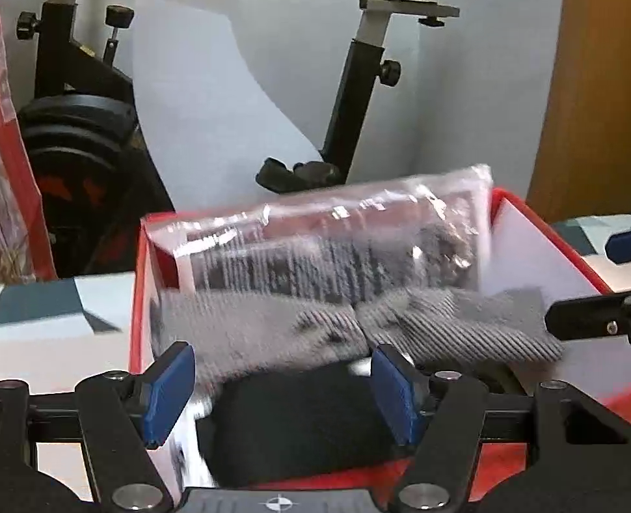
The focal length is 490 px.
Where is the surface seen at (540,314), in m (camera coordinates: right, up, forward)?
(0.172, -0.045, 0.343)

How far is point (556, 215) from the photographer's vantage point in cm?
79.9

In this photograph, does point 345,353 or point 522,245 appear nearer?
point 345,353

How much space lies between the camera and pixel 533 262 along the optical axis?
37.4 centimetres

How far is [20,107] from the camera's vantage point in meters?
0.780

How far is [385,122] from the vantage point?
50.64 inches

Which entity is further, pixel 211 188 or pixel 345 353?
pixel 211 188

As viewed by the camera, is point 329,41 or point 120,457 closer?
point 120,457

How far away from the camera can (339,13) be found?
3.554ft

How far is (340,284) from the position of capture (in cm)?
35.8

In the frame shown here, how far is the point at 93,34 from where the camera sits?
0.906 m

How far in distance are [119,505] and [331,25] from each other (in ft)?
3.927

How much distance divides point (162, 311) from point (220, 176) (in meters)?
0.598

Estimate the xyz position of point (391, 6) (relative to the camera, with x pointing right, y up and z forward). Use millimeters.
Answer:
(151, 472, 835)

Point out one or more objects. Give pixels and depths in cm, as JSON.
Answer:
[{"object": "bagged packet", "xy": [330, 242], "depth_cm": 35.8}, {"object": "worktop", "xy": [30, 314], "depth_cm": 43.5}, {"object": "knitted sock", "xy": [356, 327], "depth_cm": 33.7}, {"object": "exercise bike", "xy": [57, 43], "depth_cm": 72.3}, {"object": "open box", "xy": [531, 242], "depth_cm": 37.7}]

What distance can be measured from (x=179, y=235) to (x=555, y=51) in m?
0.696

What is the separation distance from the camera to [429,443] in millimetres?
77

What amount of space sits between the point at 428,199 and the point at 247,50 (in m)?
0.869
